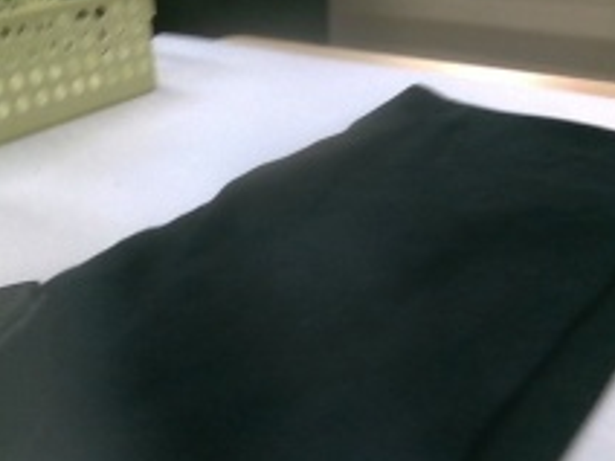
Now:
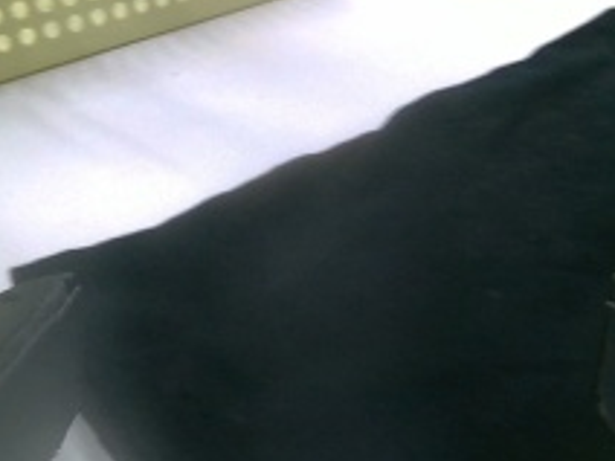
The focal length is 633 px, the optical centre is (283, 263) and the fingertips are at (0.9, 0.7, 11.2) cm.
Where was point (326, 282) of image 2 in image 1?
[163, 331]
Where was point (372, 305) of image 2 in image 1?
[202, 345]
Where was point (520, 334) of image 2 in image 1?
[327, 354]
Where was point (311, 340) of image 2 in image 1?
[149, 380]
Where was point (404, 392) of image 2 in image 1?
[227, 413]
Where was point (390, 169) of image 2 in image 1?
[220, 232]
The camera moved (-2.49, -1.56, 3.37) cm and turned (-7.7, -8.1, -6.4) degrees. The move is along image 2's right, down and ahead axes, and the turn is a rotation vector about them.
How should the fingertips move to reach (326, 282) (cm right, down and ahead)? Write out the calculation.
In image 1: (163, 331)
Lens distortion: small
Without the rotation = (163, 331) rotated by (7.7, 8.1, 6.4) degrees = (252, 237)
Shift in x = 252 - 326 = -74 px
Pixels from centre = 252 - 283 = -31 px
Depth = (focal length * move right - pixels from centre * move ahead) / shift = (633 * (-2.49) - (-31) * 3.37) / (-74) = (-1576.17 - (-104.47)) / (-74) = -1471.7 / (-74) = 19.9 cm
Right of the camera = (x - centre x) * depth / focal length = (326 - 283) * 19.9 / 633 = 1.4 cm
Down from the camera = (y - centre y) * depth / focal length = (282 - 263) * 19.9 / 633 = 0.6 cm
Offset = (right, down, depth) - fingertips = (1.4, 0.6, 19.9) - (0.9, 0.7, 11.2) = (0.5, -0.1, 8.7) cm
Would closing now pinch that exact spot? no
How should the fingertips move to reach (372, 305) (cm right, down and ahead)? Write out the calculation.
In image 1: (202, 345)
Lens distortion: small
Without the rotation = (202, 345) rotated by (7.7, 8.1, 6.4) degrees = (288, 255)
Shift in x = 288 - 372 = -84 px
Pixels from centre = 288 - 283 = 5 px
Depth = (focal length * move right - pixels from centre * move ahead) / shift = (633 * (-2.49) - 5 * 3.37) / (-84) = (-1576.17 - 16.85) / (-84) = -1593.02 / (-84) = 19.0 cm
Right of the camera = (x - centre x) * depth / focal length = (372 - 283) * 19.0 / 633 = 2.7 cm
Down from the camera = (y - centre y) * depth / focal length = (305 - 263) * 19.0 / 633 = 1.3 cm
Offset = (right, down, depth) - fingertips = (2.7, 1.3, 19.0) - (0.9, 0.7, 11.2) = (1.8, 0.6, 7.8) cm
Would closing now pinch that exact spot? no
